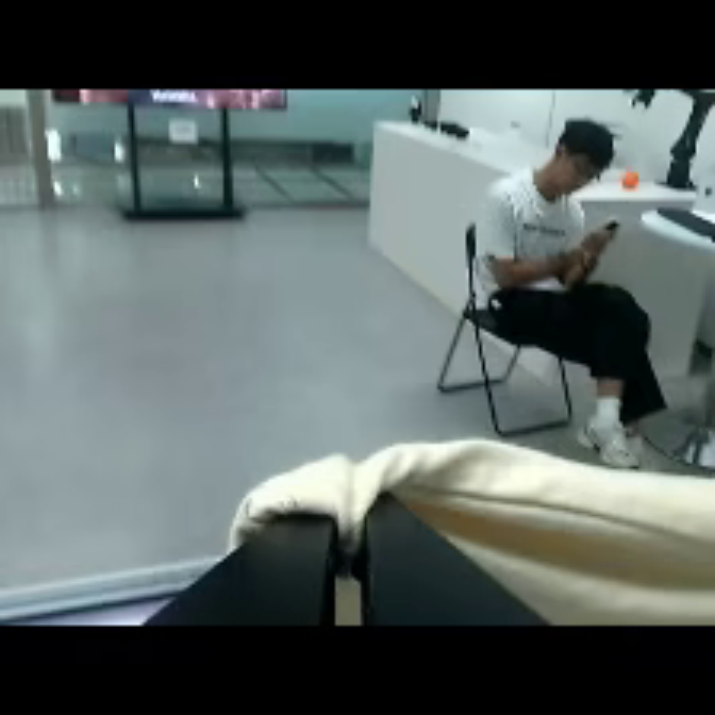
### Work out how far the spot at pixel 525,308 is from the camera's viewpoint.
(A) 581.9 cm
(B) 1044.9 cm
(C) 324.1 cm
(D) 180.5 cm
D

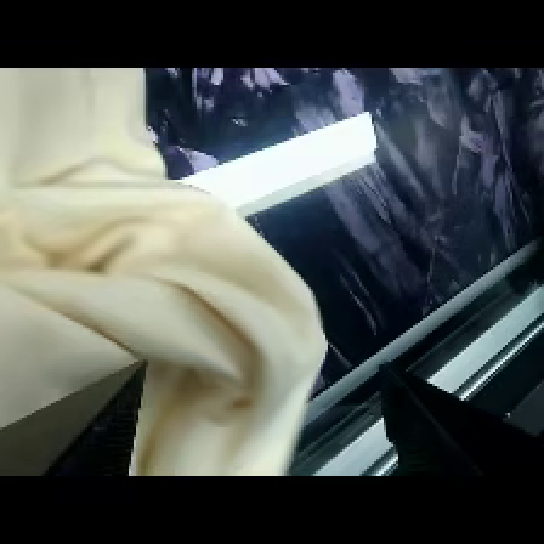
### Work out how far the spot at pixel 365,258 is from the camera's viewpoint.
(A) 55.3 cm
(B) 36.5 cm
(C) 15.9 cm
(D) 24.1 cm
B

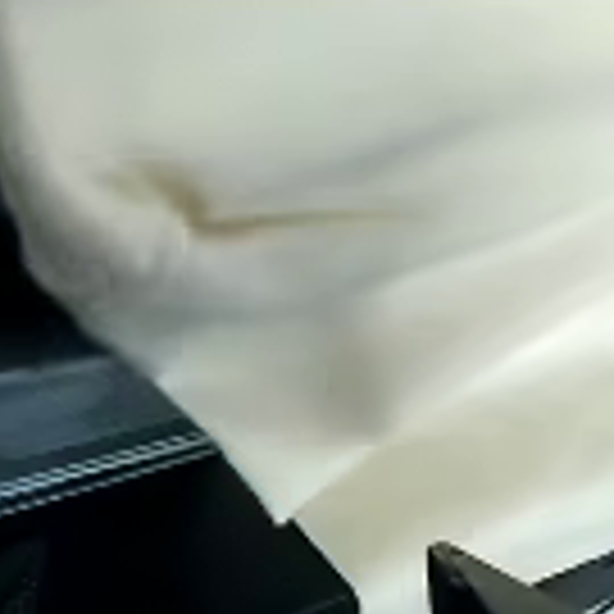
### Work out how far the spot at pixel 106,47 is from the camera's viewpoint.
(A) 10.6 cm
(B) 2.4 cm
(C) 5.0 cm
A

